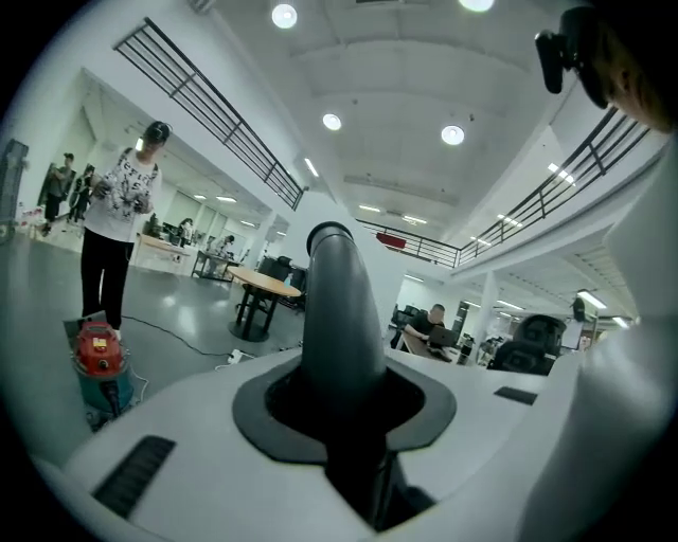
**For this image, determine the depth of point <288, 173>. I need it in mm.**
4972 mm or so.

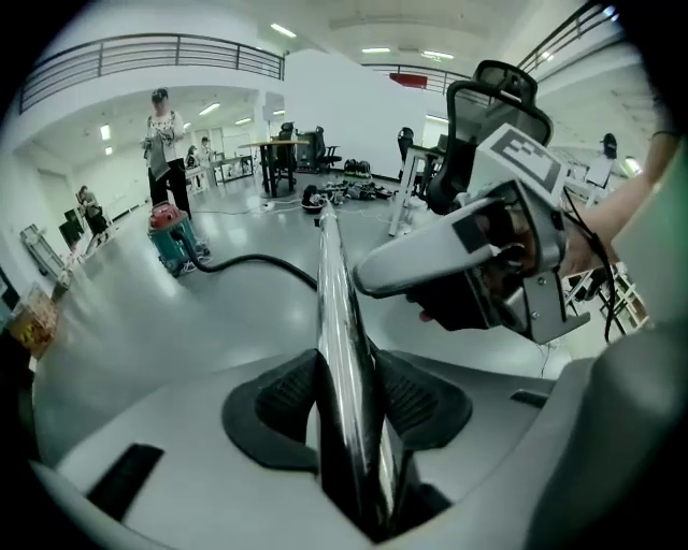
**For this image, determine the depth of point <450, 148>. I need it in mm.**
594 mm or so.

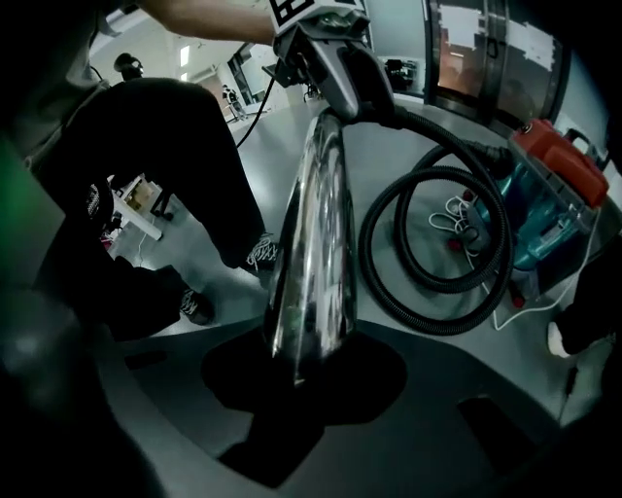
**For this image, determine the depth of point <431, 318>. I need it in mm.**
300 mm or so.

